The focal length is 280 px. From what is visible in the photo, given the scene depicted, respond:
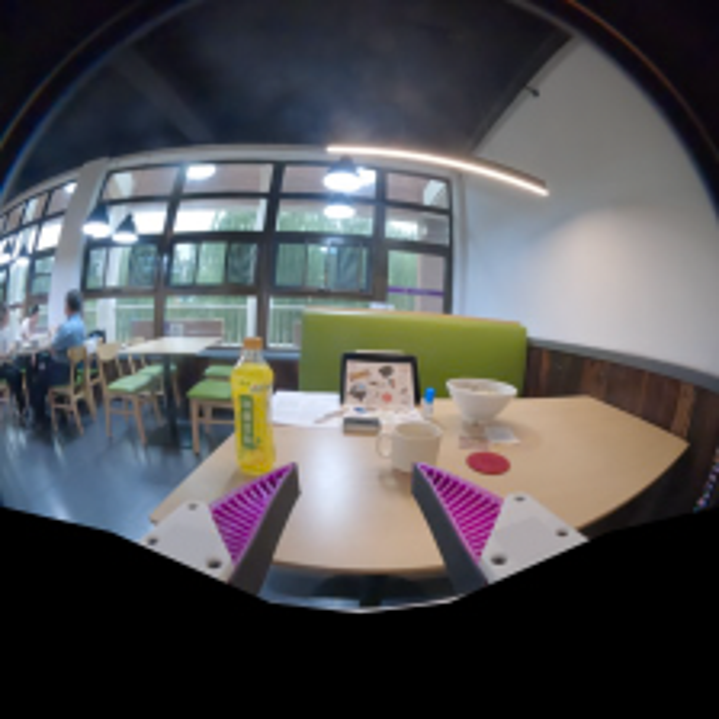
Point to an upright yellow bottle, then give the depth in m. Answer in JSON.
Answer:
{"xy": [255, 409], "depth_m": 0.400}

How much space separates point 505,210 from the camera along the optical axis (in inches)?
81.58

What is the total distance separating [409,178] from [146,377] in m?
3.805

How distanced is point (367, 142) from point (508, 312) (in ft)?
6.000

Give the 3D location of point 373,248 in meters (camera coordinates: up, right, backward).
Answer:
(1.323, 0.153, -3.225)

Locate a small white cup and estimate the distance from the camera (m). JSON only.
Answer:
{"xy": [409, 444], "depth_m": 0.447}

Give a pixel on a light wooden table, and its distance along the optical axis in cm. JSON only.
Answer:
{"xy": [579, 450], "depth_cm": 48.5}

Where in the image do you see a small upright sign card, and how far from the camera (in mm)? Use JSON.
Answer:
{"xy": [377, 383], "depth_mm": 898}

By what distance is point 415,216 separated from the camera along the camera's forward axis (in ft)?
10.636

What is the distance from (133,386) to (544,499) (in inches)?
95.71

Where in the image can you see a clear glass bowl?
(483, 402)

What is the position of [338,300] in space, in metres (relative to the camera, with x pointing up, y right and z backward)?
(0.679, -0.266, -3.244)

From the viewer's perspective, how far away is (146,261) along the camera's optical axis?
8.171 feet

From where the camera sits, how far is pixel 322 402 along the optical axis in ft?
2.803

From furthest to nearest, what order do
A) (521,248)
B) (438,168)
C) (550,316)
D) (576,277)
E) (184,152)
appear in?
1. (438,168)
2. (184,152)
3. (521,248)
4. (550,316)
5. (576,277)

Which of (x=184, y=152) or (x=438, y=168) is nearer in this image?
(x=184, y=152)

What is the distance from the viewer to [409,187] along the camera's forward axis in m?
3.150

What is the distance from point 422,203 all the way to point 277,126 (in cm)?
209.4

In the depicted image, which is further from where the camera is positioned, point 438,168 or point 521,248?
point 438,168

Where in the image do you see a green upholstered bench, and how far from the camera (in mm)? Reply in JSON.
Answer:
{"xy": [450, 341], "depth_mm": 1523}

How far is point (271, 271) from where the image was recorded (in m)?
3.043

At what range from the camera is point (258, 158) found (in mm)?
2617

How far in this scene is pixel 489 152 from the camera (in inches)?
82.57
